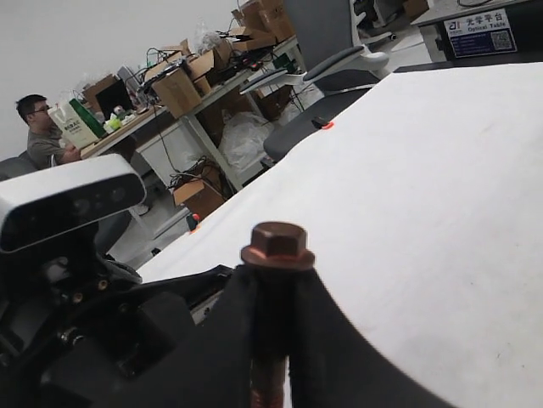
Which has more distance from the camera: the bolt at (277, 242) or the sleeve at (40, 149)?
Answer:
The sleeve, I'd say.
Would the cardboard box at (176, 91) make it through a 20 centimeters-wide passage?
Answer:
yes
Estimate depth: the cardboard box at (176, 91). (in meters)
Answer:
Close to 1.97 meters.
